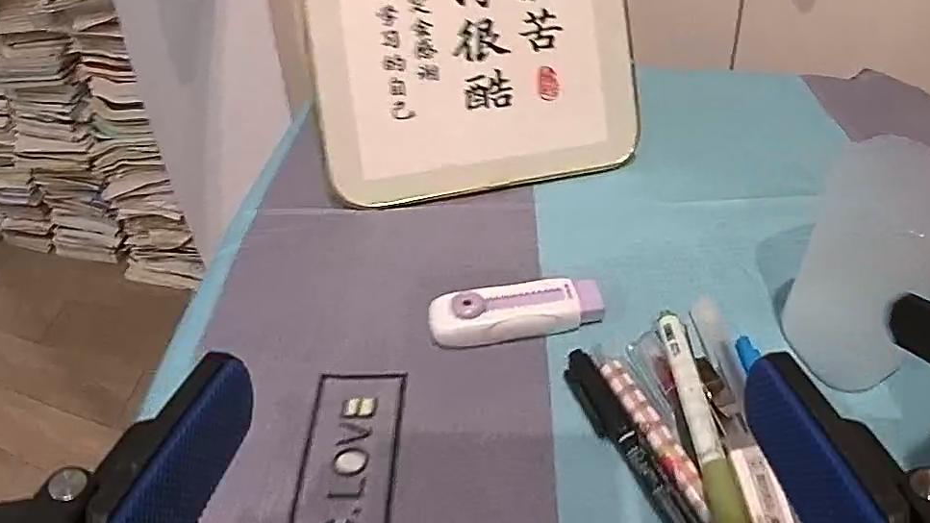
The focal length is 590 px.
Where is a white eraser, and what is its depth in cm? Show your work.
Pixel: (517, 311)
Endpoints: (428, 325), (602, 300)
Size in the image = sqrt((602 - 428)^2 + (325 - 300)^2) = 176 px
True size: about 7.9 cm
Distance from the camera = focal length * true size / size in the image = 590 * 7.9 / 176 = 26.5 cm
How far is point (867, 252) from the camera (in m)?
0.20
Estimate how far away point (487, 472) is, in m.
0.21
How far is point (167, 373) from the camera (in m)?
0.23
